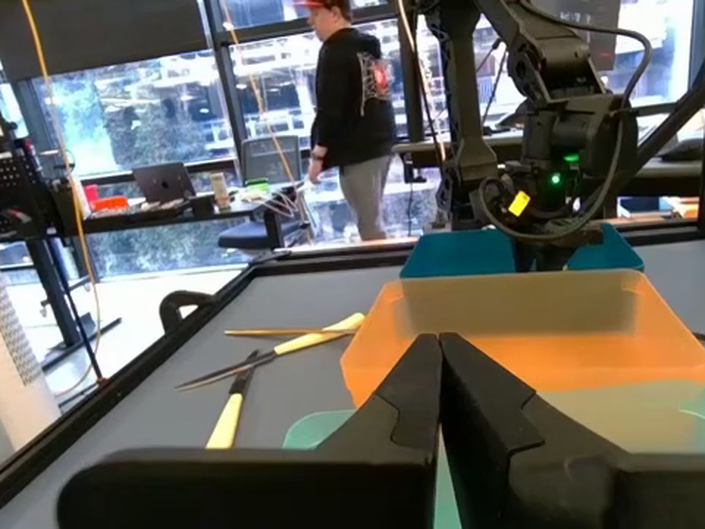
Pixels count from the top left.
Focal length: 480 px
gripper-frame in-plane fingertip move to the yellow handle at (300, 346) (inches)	left by 4.4; down by 8.1
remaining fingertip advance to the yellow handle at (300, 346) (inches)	14.7
